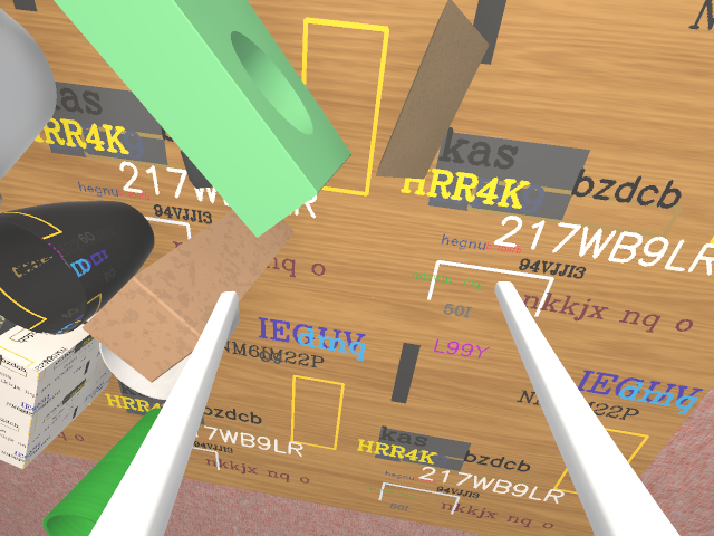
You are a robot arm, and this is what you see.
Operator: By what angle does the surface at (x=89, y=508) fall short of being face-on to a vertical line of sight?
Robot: 84°.
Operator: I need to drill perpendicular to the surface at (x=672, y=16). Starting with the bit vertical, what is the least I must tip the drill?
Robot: 0°.
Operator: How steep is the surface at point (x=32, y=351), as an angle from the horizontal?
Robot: 90°.
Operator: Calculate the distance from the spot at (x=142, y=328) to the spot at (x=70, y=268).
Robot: 0.17 m.
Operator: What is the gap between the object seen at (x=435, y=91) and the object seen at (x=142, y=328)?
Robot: 0.08 m.
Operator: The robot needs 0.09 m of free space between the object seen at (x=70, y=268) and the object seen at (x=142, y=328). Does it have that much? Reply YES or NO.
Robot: NO.
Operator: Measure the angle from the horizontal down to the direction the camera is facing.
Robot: 63°.
